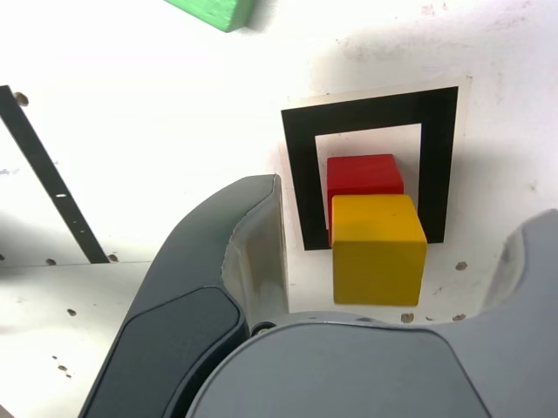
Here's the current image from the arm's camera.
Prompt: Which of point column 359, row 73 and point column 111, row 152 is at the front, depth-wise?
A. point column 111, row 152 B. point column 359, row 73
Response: B

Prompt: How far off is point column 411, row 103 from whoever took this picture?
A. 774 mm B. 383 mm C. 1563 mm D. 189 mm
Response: D

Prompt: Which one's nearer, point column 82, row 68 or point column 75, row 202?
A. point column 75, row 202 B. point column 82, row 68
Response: B

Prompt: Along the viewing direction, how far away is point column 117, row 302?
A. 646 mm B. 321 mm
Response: B

